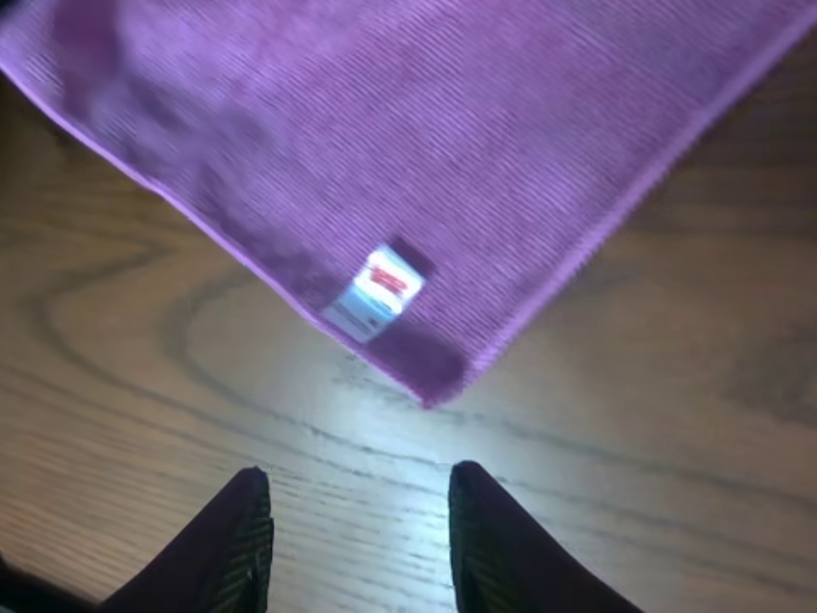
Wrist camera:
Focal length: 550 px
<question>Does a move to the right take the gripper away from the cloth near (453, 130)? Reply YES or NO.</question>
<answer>NO</answer>
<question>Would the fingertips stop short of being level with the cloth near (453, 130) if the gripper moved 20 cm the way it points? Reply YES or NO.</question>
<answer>NO</answer>
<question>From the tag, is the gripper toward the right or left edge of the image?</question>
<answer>left</answer>
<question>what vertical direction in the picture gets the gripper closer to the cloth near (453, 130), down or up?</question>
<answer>up</answer>
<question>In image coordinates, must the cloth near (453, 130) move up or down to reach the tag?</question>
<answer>down</answer>
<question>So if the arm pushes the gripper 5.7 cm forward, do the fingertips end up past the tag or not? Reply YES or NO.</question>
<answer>NO</answer>
